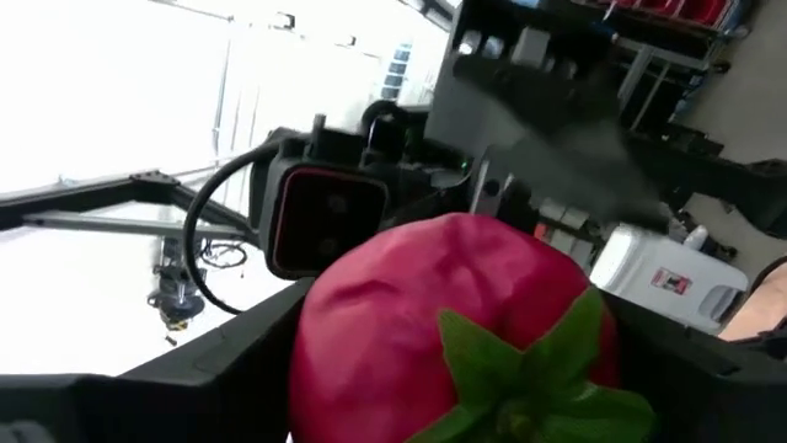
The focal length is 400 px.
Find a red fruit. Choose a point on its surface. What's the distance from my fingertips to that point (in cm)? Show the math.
Where the fingertips would meet: at (433, 292), depth ≈ 10.9 cm
Red fruit: at (455, 262), depth ≈ 7.0 cm
Forward = object depth - fingertip depth = 7.0 - 10.9 = -3.9 cm
Right of the fingertips ≈ 0.0 cm
Down from the fingertips ≈ -1.2 cm
Total distance = √(forward² + right² + down²) = √((-3.9)² + 0.0² + (-1.2)²) = 4.1 cm
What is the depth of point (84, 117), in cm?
214.1
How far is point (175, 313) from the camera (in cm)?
273.5
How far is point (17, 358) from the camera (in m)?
2.172
